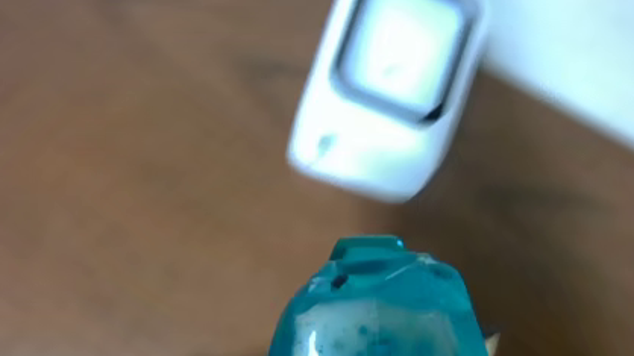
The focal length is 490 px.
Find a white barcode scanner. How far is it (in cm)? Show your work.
Position in the image: (402, 43)
Edges: (317, 56), (464, 102)
Apparent span = sqrt((464 - 317)^2 + (102 - 56)^2) = 154 px
Real span: about 8.7 cm
Depth = focal length * real span / apparent span = 490 * 8.7 / 154 = 27.7 cm
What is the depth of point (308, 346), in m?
0.08
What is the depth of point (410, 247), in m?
0.34
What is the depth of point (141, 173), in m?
0.31
